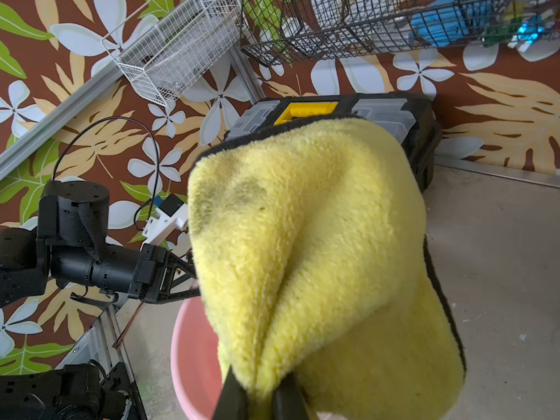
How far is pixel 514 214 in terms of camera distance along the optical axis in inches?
17.40

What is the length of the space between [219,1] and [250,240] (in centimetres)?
71.4

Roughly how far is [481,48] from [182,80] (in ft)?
1.670

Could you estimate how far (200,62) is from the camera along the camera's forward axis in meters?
0.550

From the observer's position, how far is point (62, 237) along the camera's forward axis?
288mm

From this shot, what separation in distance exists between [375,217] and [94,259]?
0.354 metres

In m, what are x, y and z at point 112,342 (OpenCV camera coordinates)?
(-0.432, 0.318, 0.630)

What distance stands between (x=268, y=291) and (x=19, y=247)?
36.9 centimetres

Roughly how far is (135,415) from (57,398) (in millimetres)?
154

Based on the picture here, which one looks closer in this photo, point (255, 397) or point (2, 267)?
point (255, 397)

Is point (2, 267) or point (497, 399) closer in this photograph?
point (2, 267)

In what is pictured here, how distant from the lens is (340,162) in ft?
0.315

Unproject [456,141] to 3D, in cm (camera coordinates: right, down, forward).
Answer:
(33.7, -12.4, 54.4)

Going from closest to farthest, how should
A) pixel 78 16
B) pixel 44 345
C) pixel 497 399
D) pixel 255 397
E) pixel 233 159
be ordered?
pixel 255 397 < pixel 233 159 < pixel 497 399 < pixel 78 16 < pixel 44 345

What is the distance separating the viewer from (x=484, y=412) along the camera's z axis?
0.325 metres

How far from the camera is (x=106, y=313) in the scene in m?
0.703

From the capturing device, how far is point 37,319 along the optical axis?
1.955ft

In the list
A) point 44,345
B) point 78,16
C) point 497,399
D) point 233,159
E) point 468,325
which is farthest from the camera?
point 44,345

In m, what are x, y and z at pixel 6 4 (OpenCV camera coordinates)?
(-0.499, -0.349, 0.432)

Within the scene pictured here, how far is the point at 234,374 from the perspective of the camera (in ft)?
0.232

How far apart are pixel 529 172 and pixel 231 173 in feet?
1.931

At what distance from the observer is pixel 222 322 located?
73mm

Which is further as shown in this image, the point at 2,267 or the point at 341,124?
the point at 2,267
